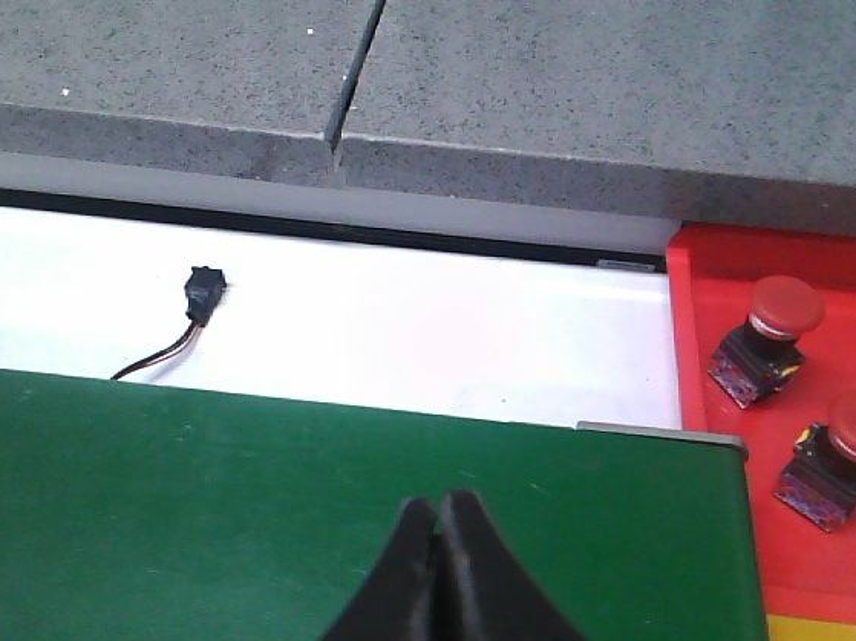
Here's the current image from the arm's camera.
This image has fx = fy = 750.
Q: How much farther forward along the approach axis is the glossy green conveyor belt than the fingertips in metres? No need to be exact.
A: Around 0.17m.
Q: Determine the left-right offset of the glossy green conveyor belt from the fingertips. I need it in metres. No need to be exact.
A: 0.12m to the left.
